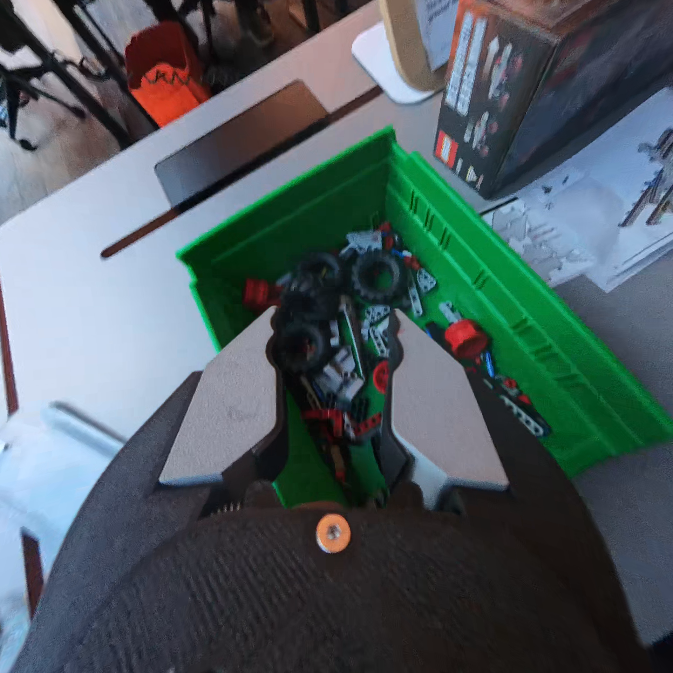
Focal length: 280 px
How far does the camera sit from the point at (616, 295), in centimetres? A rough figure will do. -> 26 centimetres
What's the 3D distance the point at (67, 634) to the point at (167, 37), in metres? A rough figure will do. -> 2.23 metres
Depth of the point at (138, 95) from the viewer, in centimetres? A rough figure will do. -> 132 centimetres
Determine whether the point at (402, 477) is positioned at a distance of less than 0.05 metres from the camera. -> nope
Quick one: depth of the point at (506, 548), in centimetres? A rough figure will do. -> 5 centimetres
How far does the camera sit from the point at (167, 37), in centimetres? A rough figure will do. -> 142 centimetres
